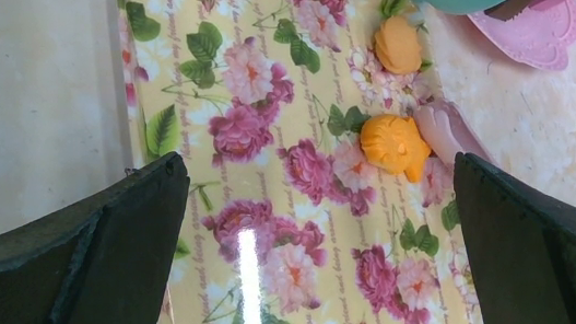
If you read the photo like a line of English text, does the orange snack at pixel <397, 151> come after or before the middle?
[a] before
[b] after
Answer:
[b] after
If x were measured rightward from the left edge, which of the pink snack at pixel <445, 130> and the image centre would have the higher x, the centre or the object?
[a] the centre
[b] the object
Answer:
[b] the object
